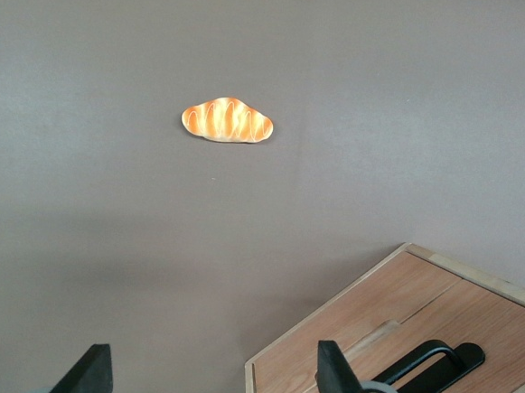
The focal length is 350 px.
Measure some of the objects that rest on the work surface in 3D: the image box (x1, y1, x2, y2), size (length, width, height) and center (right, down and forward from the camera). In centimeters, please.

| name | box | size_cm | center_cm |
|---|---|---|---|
| toy bread loaf | [182, 98, 273, 143] | [12.9, 6.1, 3.3] | [-5.2, -11.3, 52.7] |

